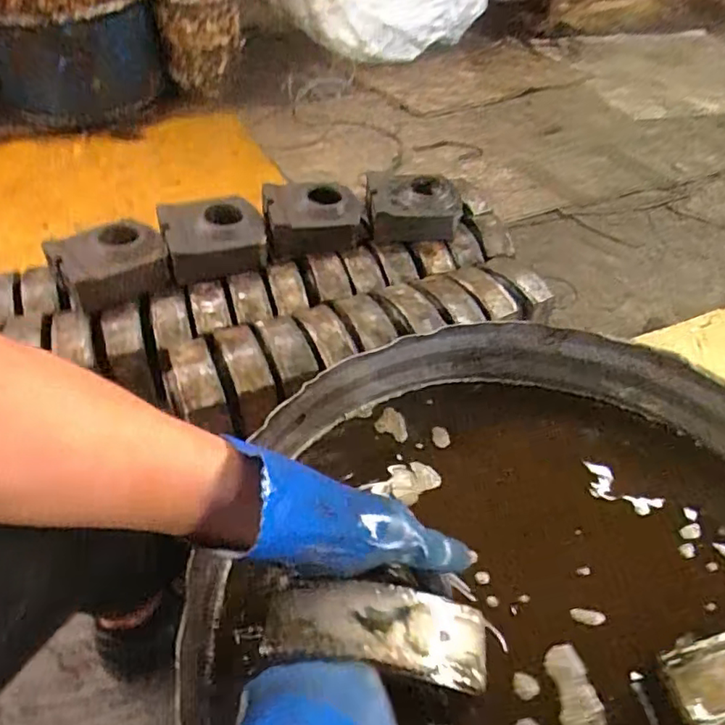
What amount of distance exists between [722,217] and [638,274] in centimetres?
47.1

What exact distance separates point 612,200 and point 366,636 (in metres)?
1.687

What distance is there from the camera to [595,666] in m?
0.477

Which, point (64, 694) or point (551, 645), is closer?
point (551, 645)

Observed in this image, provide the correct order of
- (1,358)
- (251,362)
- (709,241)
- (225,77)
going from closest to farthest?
(1,358), (251,362), (709,241), (225,77)

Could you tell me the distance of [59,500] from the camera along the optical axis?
0.334 m

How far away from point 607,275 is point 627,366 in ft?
3.024

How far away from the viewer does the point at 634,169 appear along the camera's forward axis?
1.917m

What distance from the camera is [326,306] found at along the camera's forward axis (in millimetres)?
1076

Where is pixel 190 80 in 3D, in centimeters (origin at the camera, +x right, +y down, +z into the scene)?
(-71.1, -116.3, 238.8)

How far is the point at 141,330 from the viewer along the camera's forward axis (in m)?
1.043

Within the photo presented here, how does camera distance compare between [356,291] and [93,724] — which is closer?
[93,724]

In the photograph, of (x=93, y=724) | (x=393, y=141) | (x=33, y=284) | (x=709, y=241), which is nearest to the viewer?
(x=93, y=724)

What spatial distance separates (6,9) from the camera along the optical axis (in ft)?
5.975

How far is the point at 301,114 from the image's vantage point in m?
2.341

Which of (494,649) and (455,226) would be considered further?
(455,226)

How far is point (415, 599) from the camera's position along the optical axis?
16.83 inches

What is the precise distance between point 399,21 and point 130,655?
2.505 meters

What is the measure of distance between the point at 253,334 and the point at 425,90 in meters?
1.801

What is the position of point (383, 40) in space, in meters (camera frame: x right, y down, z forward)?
(0.095, -1.425, 2.558)

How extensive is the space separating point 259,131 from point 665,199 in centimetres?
135.7

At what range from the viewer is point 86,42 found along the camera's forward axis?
77.22 inches

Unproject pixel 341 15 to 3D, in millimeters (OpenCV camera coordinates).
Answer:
(-89, -1489, 2483)
